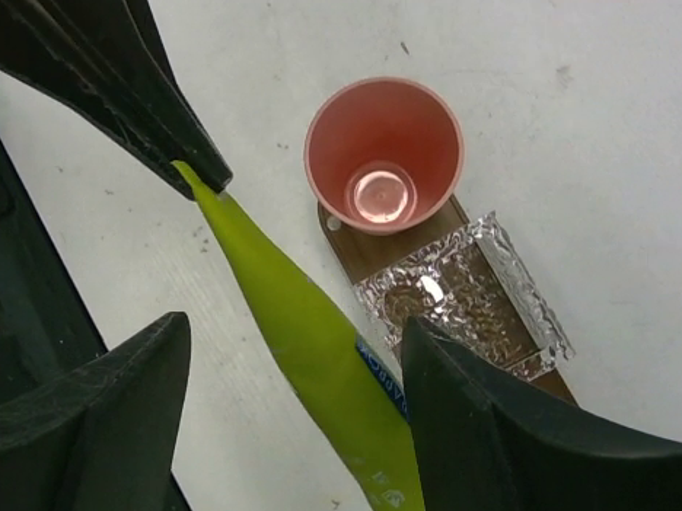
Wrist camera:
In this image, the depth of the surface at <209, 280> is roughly 47.4 centimetres.
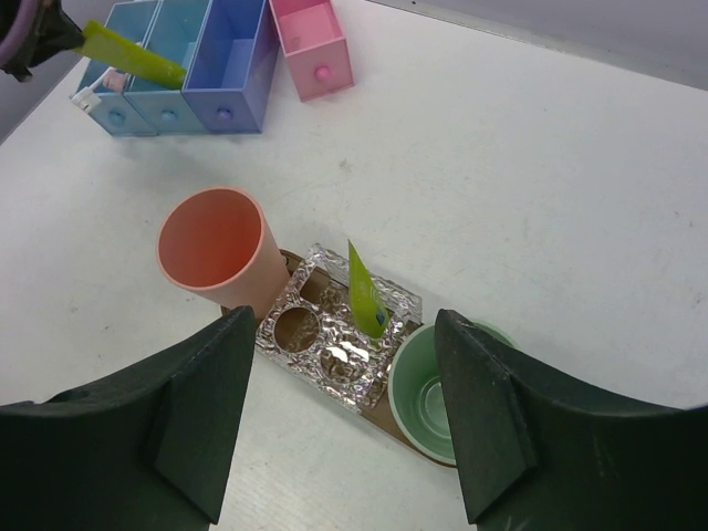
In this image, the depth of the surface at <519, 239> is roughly 45.3 centimetres.
